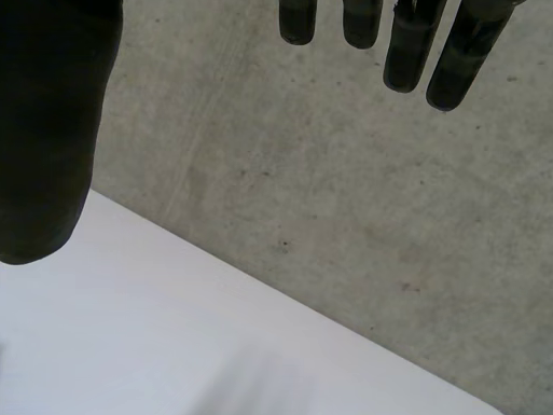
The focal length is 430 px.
**Estimate depth: pixel (382, 158). Use centimetres. Round it. Tell me briefly.**
I'd say 64cm.

**Along the viewing direction, how far away is pixel (313, 134)? Use centimetres. Round it. Tell me briefly.**
The depth is 66cm.

**What distance separates pixel (342, 317) from the camera? Use centimetres. Round it. Tell me briefly.**
Pixel (342, 317) sits about 69cm away.

